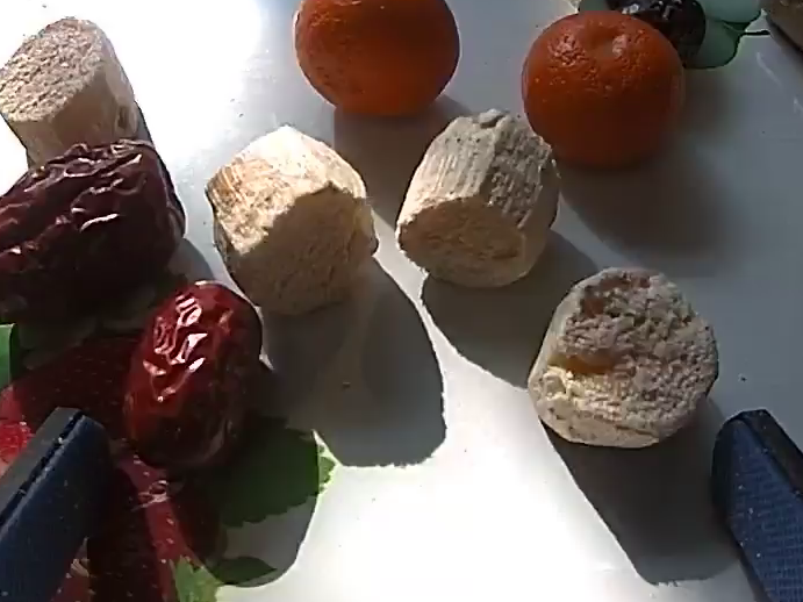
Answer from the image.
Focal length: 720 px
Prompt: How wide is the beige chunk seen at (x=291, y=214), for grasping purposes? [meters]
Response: It measures about 0.025 meters.

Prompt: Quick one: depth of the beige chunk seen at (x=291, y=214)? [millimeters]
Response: Its depth is about 108 millimeters.

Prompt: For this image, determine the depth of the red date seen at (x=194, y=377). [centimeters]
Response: Its depth is about 9.8 centimeters.

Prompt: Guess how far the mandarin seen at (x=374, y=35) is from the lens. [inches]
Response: It's roughly 5.2 inches from the lens.

